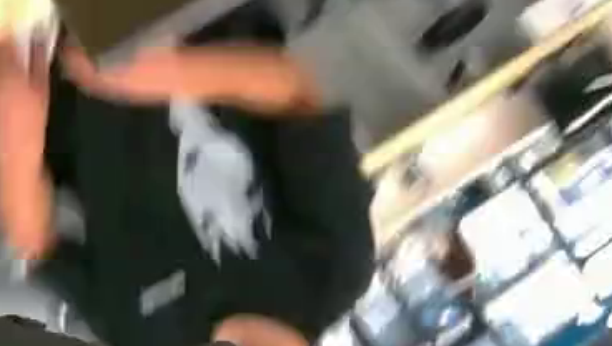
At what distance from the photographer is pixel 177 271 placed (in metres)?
0.977

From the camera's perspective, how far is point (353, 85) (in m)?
3.034

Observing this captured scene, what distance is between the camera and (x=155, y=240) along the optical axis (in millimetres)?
980

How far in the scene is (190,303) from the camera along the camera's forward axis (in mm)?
974

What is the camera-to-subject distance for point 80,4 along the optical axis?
304mm

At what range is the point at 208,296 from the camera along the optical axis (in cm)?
97.4
